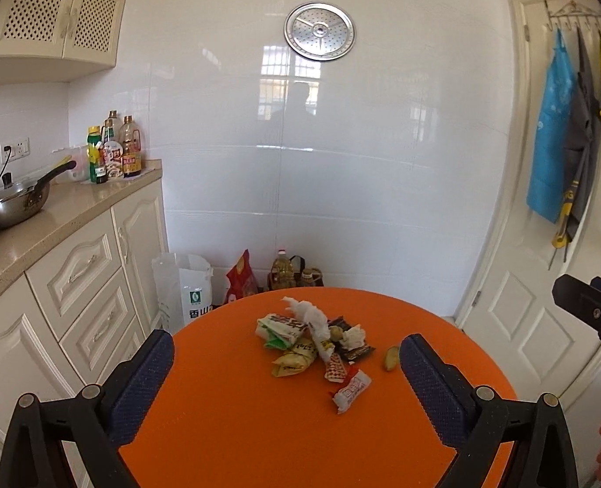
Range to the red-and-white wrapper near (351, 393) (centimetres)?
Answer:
It's about 32.0 cm away.
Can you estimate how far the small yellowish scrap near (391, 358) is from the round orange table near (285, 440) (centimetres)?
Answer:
~20.6 cm
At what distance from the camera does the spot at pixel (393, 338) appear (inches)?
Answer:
Around 16.7 in.
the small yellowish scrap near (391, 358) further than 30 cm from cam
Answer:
Yes
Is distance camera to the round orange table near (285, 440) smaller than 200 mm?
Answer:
No
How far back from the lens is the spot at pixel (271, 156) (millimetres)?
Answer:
Close to 1083 mm.
